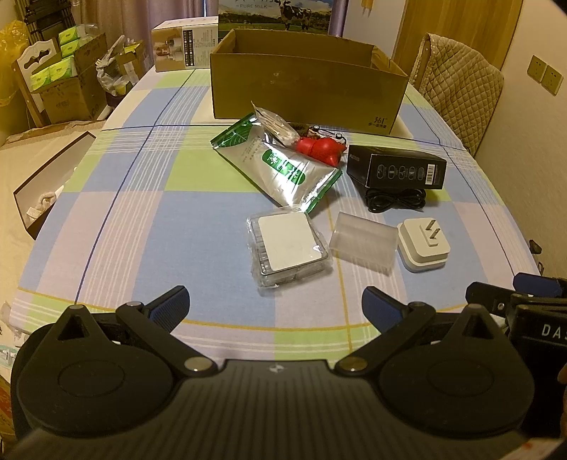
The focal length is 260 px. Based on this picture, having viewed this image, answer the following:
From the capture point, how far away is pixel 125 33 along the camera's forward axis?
116.6cm

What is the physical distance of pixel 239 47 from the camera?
0.49 m

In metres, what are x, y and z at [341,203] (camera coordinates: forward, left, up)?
(0.335, -0.083, 0.027)

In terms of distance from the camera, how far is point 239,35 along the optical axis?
1.542 feet

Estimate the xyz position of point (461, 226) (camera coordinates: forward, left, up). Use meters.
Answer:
(0.325, -0.277, -0.004)

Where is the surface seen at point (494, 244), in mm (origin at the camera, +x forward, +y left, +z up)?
(307, -340, -32)

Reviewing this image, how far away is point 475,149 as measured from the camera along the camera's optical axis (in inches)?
33.33

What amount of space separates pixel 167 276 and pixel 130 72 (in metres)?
1.14

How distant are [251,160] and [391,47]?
0.78 meters

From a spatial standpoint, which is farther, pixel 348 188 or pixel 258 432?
pixel 348 188

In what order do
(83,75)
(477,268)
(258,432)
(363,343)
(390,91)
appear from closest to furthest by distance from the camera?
(258,432) < (363,343) < (477,268) < (390,91) < (83,75)

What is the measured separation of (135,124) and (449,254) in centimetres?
56.0

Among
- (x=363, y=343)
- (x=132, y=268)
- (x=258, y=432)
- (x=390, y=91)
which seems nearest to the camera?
(x=258, y=432)

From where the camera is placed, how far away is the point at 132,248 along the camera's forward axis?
0.879 feet

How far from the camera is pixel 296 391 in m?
0.05

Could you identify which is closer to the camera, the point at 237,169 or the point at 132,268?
the point at 132,268

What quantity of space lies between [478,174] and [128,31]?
1.94 m

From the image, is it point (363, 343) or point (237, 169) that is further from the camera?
point (237, 169)

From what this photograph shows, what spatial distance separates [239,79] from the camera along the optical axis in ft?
1.24

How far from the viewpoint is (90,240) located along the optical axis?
26.8cm

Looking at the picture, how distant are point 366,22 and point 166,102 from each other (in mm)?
988

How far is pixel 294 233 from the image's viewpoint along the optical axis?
0.26m

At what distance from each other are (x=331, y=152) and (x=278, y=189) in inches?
3.89
